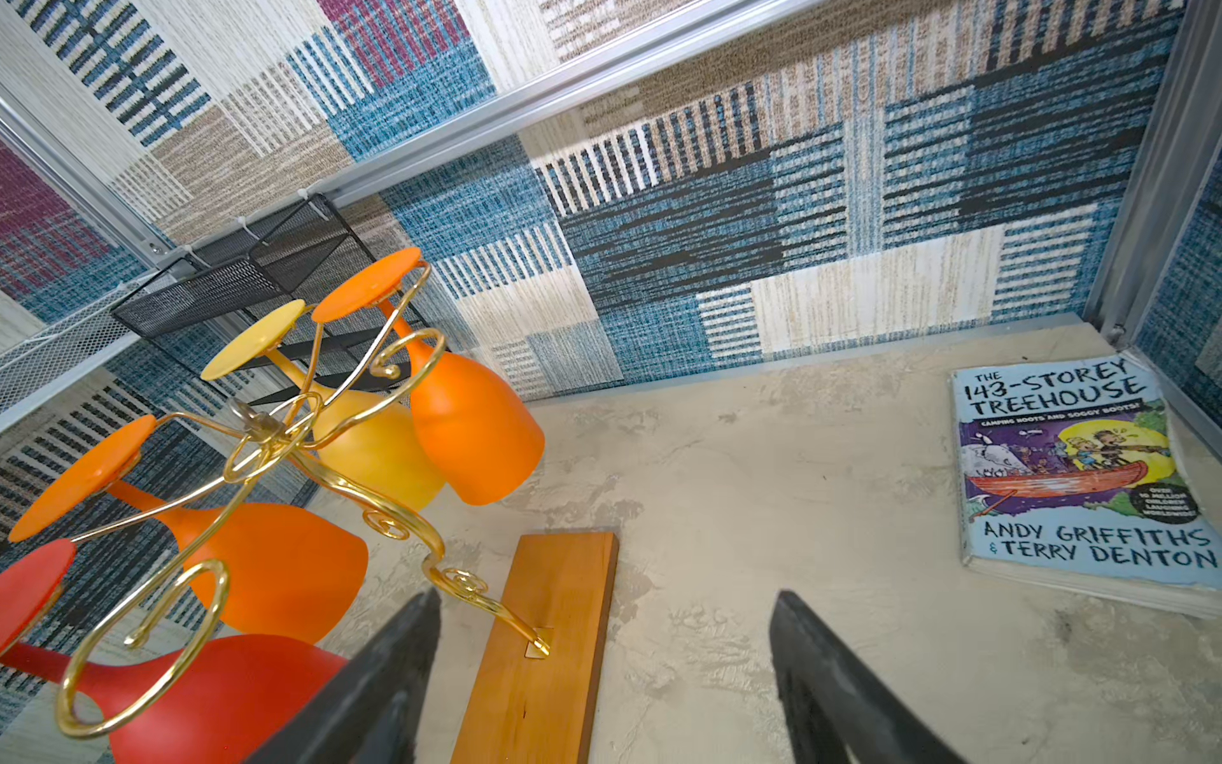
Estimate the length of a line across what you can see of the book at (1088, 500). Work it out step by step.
Actual size ≈ 19.6 cm
Edges: (1081, 360), (1094, 595)
Apparent size = √((1094 - 1081)² + (595 - 360)²) = 235 px
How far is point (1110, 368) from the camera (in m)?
0.37
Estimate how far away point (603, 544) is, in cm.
46.1
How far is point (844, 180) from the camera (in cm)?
44.6
